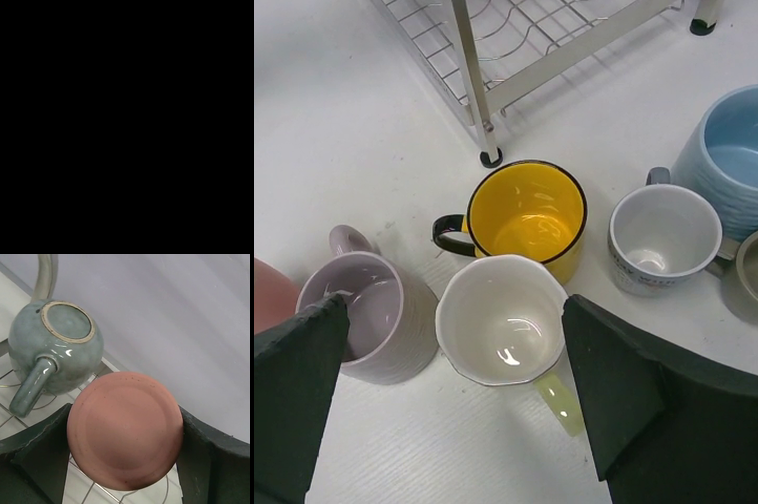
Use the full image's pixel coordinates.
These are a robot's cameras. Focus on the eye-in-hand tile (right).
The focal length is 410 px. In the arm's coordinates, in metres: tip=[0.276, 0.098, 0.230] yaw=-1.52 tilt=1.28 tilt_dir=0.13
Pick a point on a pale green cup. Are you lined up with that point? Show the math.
Pale green cup: at (502, 321)
Where the gripper would land if it went straight down: (518, 370)
Error right in the picture ≈ -0.011 m
Error up in the picture ≈ 0.041 m
Picture right, in the arm's axes = (cos(yaw), sin(yaw)) = (cos(-1.52), sin(-1.52)) = (0.051, -0.999)
Picture up, in the arm's axes = (-sin(yaw), cos(yaw)) = (0.999, 0.051)
Move = error right · picture right + error up · picture up = -0.011 · (0.051, -0.999) + 0.041 · (0.999, 0.051) = (0.040, 0.013) m
Target = tip + move = (0.276, 0.098) + (0.040, 0.013) = (0.316, 0.111) m
Length of the move = √(0.040² + 0.013²) = 0.042 m
Lined up (within 0.02 m)? 0.042 ≥ 0.02, so no
